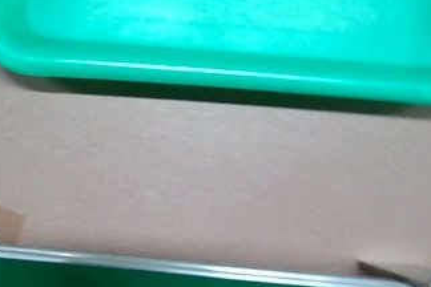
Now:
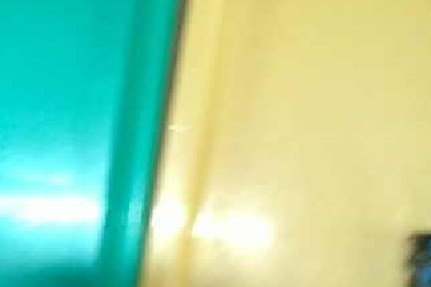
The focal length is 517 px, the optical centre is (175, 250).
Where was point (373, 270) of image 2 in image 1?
out of view
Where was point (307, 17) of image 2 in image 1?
out of view
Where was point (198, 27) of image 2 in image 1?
out of view
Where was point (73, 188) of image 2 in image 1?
out of view
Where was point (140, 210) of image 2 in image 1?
out of view
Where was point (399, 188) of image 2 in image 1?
out of view
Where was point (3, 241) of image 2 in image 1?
out of view
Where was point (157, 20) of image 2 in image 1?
out of view
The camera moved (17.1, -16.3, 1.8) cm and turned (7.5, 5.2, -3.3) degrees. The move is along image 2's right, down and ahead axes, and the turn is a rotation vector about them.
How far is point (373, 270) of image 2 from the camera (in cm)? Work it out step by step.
Match in image 1: out of view, so can't triangulate
Estimated depth ≈ 27.5 cm
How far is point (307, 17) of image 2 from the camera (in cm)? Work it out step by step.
Match in image 1: out of view, so can't triangulate
Estimated depth ≈ 26.9 cm
